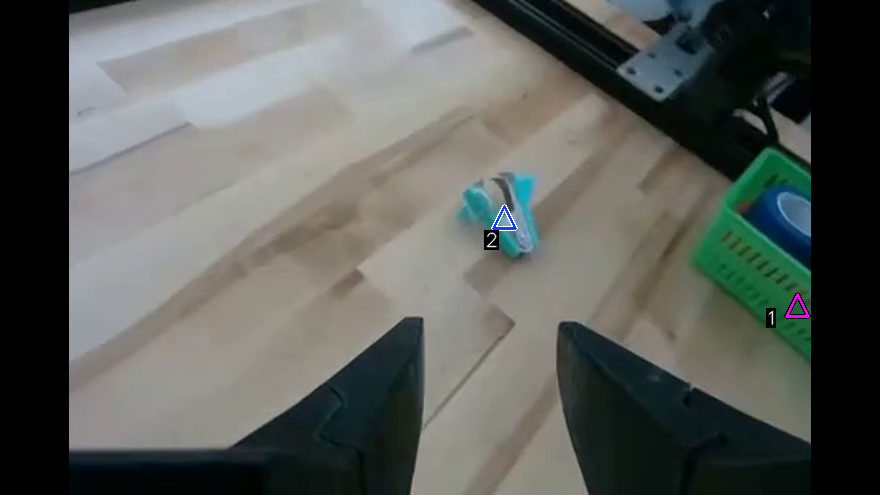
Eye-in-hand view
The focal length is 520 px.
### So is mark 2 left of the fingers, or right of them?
It's right for mark 2.

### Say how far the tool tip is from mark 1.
Estimated at 0.329 m.

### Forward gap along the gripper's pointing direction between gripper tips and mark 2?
Mark 2 is 0.227 m ahead.

